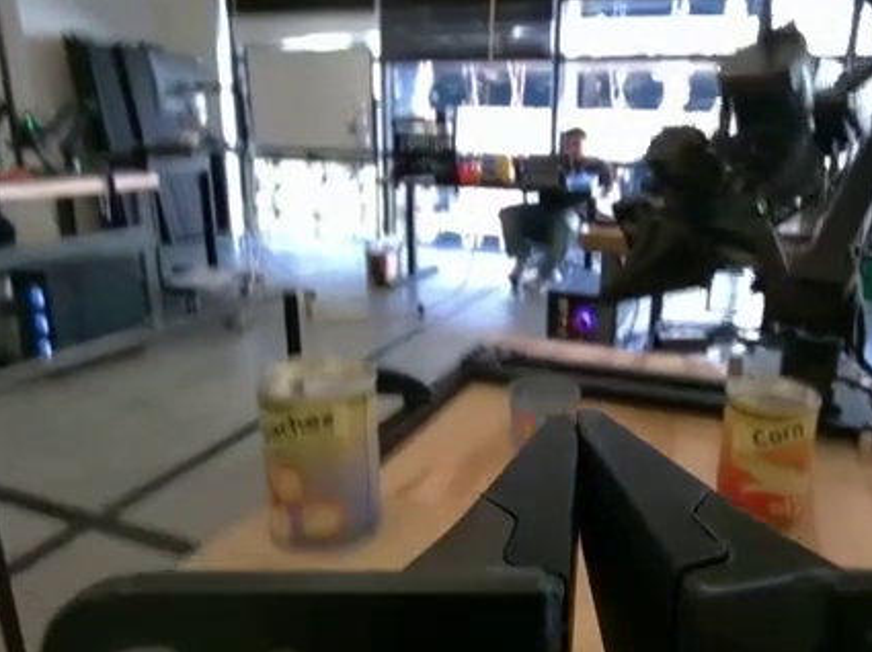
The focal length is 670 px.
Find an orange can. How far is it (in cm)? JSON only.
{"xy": [774, 406], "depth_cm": 46.5}
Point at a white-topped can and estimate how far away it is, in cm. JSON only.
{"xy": [319, 402], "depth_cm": 35.3}
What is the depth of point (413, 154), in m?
4.022
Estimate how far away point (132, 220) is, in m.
3.449
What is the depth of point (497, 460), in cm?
58.7
